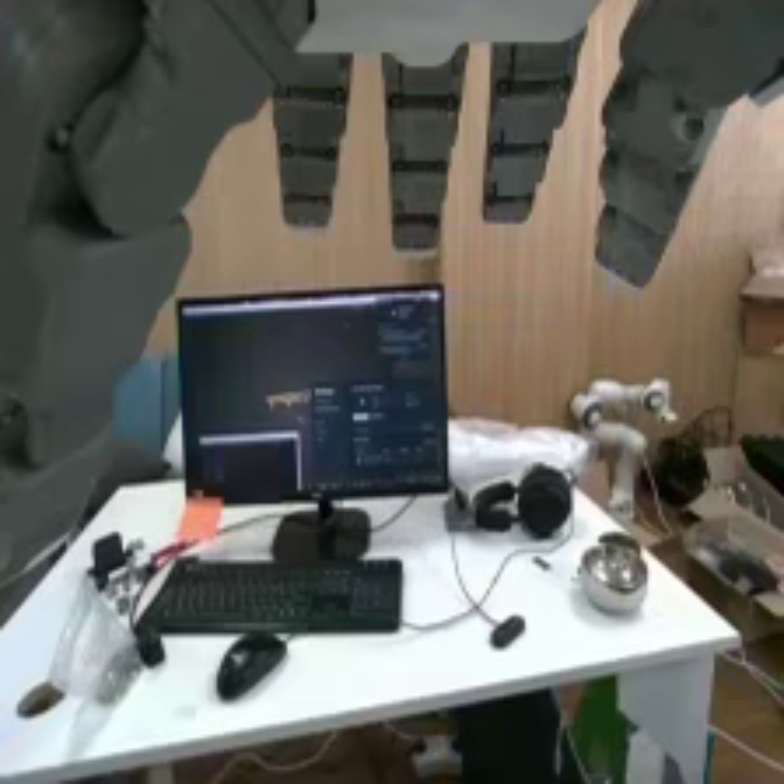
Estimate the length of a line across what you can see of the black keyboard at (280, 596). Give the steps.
Real size ≈ 43.0 cm
Edges: (159, 596), (400, 596)
Size in the image = 400 - 159 = 241 px
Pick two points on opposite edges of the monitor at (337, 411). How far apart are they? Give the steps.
Real size ≈ 54.0 cm
Edges: (183, 419), (445, 407)
Size in the image = sqrt((445 - 183)^2 + (419 - 407)^2) = 262 px
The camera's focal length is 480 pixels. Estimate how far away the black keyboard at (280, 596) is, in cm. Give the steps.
Depth = focal length * real size / size in the image = 480 * 43.0 / 241 = 85.6 cm
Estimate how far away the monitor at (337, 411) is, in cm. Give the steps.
Depth = focal length * real size / size in the image = 480 * 54.0 / 262 = 98.9 cm
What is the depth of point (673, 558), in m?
1.940
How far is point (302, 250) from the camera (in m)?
2.635
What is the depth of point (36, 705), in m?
0.672
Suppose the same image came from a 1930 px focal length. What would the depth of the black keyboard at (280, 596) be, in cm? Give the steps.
Depth = focal length * real size / size in the image = 1930 * 43.0 / 241 = 344.4 cm
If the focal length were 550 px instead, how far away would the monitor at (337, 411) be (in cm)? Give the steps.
Depth = focal length * real size / size in the image = 550 * 54.0 / 262 = 113.4 cm
